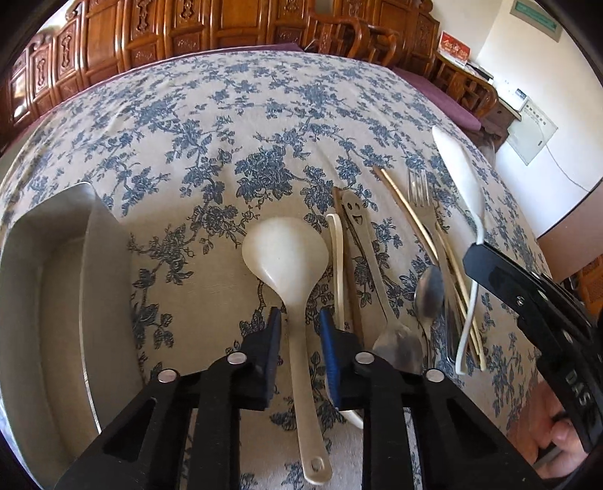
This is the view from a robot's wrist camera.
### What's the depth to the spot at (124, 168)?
~16.9 centimeters

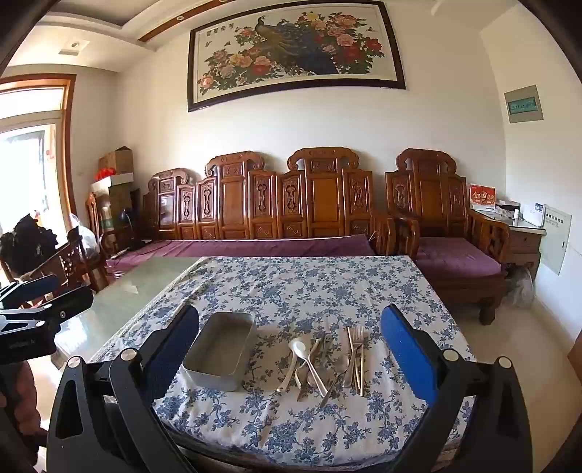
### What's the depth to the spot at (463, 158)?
~129.6 centimeters

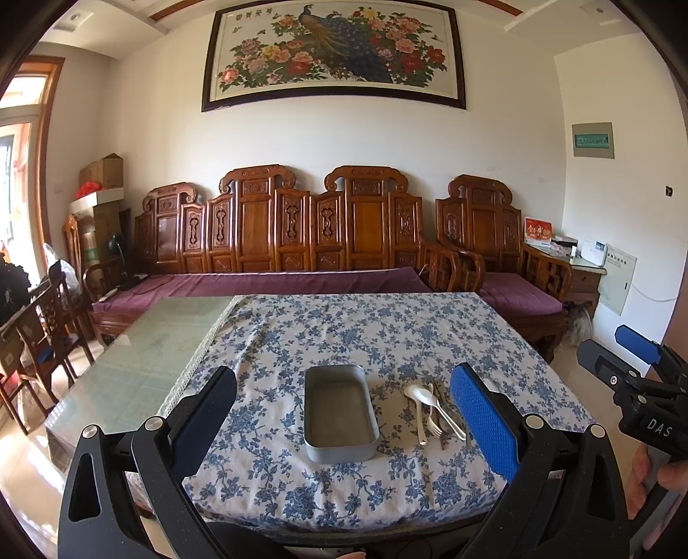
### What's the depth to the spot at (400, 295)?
~101.5 centimeters

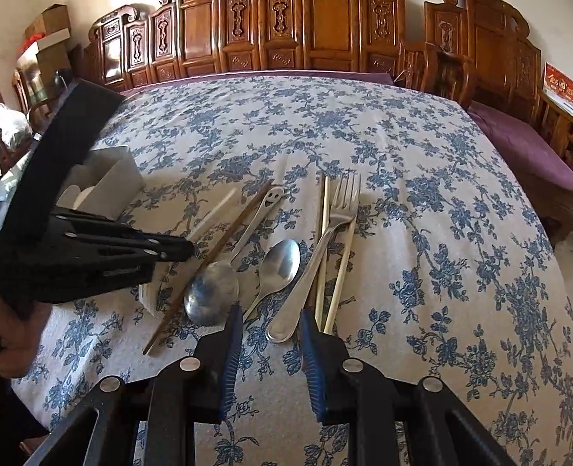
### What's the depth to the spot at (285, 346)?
~16.8 centimeters

